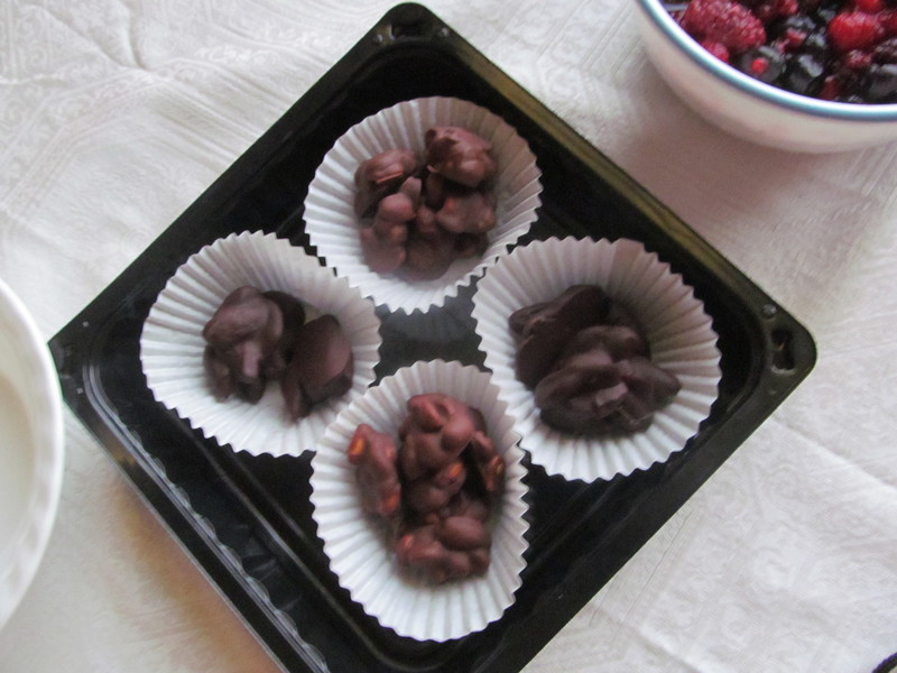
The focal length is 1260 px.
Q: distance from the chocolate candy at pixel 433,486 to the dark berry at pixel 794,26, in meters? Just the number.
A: 0.147
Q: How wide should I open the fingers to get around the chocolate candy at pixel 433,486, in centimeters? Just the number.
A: 3.6
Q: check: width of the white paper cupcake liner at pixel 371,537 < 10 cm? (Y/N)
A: Y
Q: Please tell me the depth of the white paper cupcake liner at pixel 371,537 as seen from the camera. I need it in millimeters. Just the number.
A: 331
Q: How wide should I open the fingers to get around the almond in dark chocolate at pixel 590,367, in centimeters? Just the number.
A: 3.5
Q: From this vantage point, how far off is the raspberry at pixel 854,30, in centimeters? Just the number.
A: 31.2
